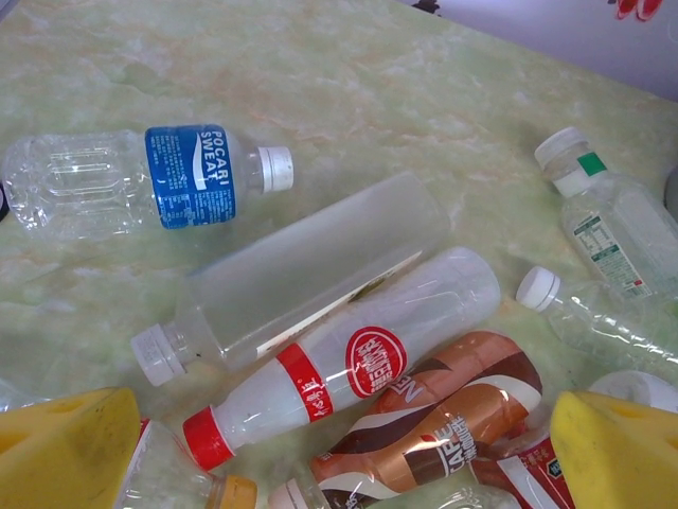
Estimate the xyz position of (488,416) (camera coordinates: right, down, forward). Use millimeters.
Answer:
(81, 88, 224)

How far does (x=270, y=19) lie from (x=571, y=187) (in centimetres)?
31.6

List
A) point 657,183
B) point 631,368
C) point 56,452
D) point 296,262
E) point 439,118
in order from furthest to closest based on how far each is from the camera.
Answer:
point 657,183 → point 439,118 → point 631,368 → point 296,262 → point 56,452

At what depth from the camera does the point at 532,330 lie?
1.053 feet

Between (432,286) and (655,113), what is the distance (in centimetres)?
42.0

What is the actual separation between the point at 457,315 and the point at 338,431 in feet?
0.34

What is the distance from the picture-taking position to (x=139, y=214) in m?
0.24

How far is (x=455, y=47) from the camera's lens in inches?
17.42

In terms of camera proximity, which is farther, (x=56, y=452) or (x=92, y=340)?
(x=92, y=340)

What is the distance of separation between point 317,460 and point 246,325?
8.4cm

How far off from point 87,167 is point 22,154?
3.2 centimetres

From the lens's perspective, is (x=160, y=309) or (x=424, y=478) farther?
(x=160, y=309)

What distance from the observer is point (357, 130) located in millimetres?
363

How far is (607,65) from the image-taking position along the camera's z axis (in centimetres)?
49.6

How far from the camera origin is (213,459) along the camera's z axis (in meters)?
0.22

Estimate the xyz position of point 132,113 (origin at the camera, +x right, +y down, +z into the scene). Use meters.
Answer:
(-0.159, -0.108, 0.318)

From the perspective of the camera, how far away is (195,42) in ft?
1.19

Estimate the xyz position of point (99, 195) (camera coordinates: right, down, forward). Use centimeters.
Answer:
(-13.5, -3.3, 23.2)

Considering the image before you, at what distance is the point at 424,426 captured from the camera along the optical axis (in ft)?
0.72

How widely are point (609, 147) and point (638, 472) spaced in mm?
460

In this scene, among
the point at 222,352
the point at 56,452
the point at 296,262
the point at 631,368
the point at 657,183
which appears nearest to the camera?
the point at 56,452

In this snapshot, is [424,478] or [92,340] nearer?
[424,478]

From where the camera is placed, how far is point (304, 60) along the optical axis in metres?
0.38
